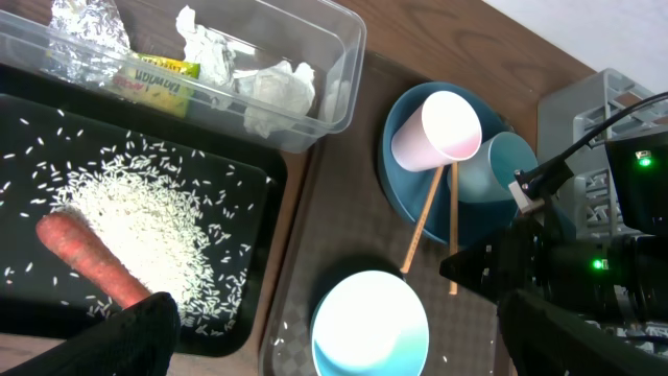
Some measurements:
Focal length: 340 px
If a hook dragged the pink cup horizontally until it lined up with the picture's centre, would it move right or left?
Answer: Left.
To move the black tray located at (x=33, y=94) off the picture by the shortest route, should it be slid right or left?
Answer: Left.
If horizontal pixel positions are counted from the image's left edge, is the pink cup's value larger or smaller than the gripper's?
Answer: Larger.
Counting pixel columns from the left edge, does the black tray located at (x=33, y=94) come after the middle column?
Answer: No.
